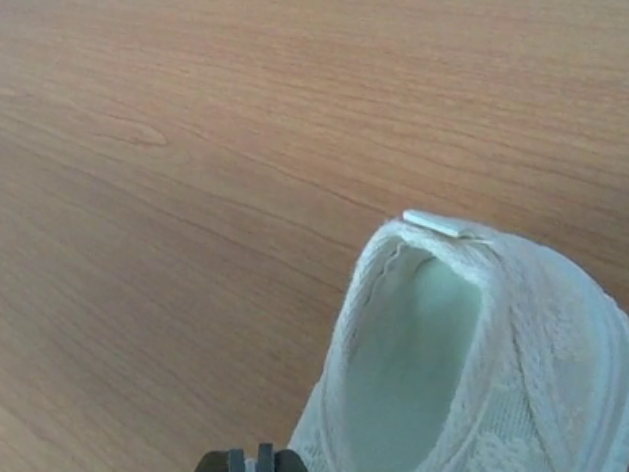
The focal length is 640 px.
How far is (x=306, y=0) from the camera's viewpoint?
344 mm

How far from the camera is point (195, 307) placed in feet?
0.949

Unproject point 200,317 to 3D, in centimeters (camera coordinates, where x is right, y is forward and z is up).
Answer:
(-5.2, 28.5, -3.7)

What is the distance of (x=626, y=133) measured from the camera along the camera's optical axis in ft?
0.770

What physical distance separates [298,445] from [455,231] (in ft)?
0.236

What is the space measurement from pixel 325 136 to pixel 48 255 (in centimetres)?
17.8

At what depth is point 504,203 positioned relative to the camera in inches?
9.59

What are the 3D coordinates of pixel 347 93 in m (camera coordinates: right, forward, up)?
(0.014, 0.302, 0.066)

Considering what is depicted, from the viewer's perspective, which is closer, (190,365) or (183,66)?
(190,365)

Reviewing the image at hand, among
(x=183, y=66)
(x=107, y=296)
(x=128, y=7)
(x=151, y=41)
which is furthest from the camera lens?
(x=128, y=7)

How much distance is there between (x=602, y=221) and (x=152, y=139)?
0.763ft

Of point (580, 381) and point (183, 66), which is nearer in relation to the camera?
point (580, 381)

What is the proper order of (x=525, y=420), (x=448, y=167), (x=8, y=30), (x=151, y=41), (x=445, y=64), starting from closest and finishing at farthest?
(x=525, y=420) < (x=448, y=167) < (x=445, y=64) < (x=151, y=41) < (x=8, y=30)

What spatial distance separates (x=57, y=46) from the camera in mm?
454

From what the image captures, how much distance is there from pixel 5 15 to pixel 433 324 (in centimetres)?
50.2

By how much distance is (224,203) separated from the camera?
30.8 cm

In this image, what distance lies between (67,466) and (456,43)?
0.845 ft

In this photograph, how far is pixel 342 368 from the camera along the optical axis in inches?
6.55

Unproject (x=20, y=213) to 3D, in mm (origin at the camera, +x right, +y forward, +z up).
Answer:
(-185, 387, 15)

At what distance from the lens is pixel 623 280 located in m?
0.214

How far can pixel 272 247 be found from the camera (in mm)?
283

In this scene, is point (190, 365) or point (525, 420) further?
point (190, 365)

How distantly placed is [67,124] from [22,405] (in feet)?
0.603
